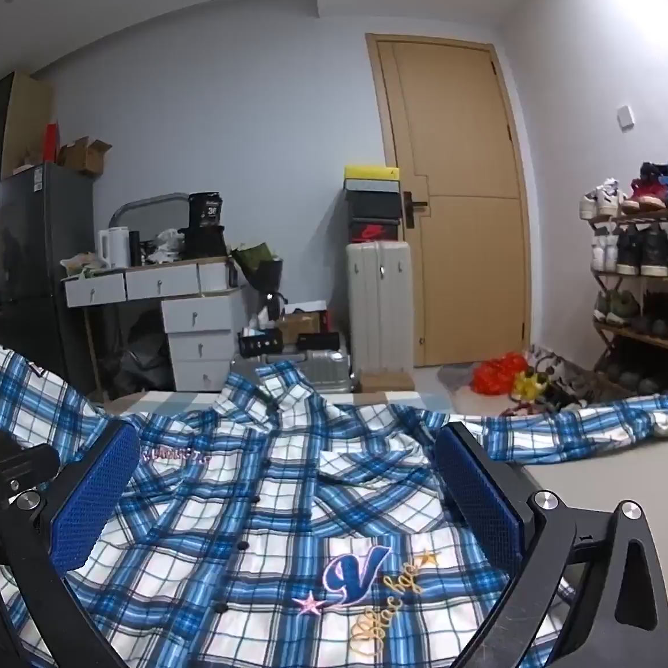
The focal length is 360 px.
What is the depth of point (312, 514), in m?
0.34
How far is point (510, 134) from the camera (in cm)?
170.1
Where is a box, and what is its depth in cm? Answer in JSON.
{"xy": [78, 155], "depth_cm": 177.4}
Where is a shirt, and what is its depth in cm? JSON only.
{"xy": [280, 526], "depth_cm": 32.1}
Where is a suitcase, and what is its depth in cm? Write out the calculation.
Pixel: (379, 267)
Edge pixels: (350, 310), (413, 307)
Size in the image = √((413 − 350)² + (310 − 307)²) = 63 px
Actual size ≈ 27.7 cm
Depth = focal length × actual size / size in the image = 360 × 27.7 / 63 = 158.3 cm
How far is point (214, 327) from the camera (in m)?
1.63
